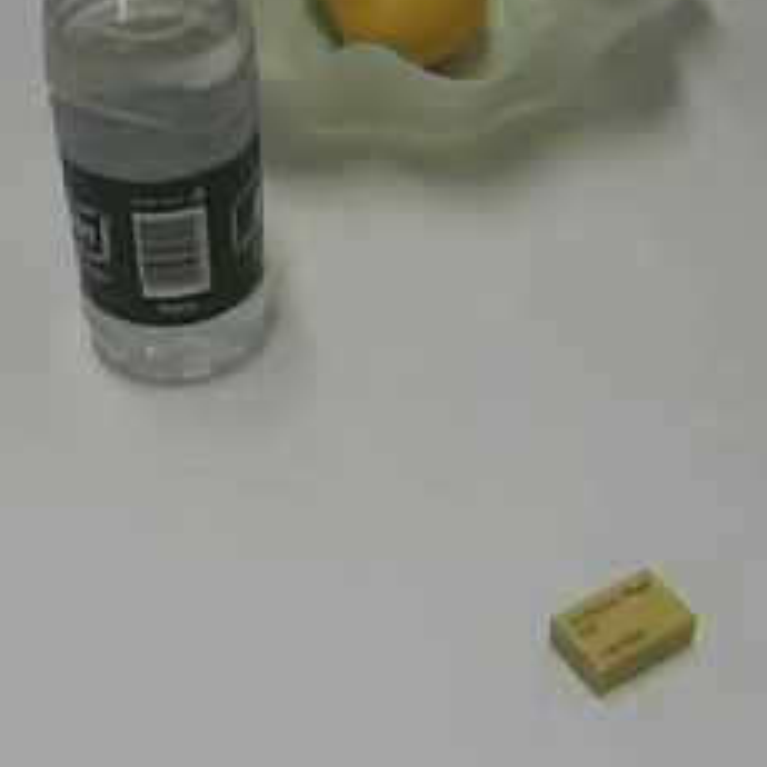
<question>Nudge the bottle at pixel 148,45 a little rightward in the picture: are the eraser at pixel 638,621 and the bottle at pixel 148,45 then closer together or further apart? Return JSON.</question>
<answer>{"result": "closer together"}</answer>
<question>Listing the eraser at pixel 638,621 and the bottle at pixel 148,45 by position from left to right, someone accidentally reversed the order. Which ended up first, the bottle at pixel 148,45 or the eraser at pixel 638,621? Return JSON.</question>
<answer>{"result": "the eraser"}</answer>
